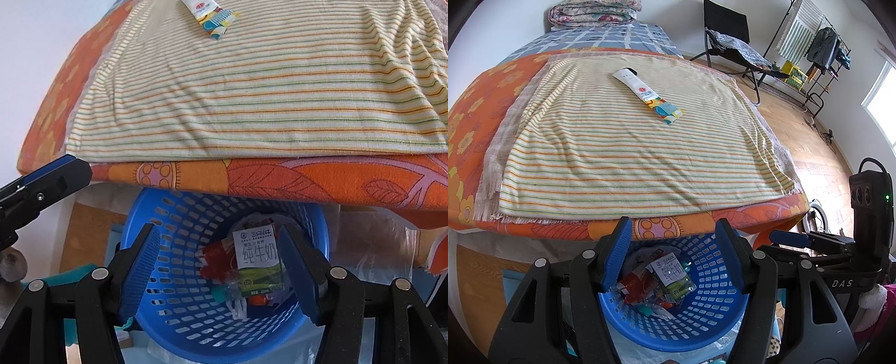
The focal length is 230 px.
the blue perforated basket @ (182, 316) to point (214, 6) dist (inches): 17.0
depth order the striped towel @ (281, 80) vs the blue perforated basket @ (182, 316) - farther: blue perforated basket
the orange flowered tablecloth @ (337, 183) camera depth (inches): 6.0
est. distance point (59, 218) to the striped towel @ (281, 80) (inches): 39.1
